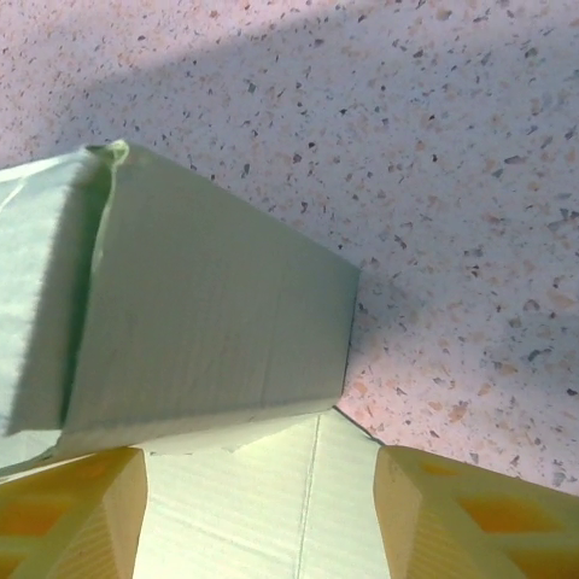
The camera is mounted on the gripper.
How far are you from the paper box located at (89,294)? Measure from the fingertips. Answer in metres. About 0.051 metres from the paper box located at (89,294).
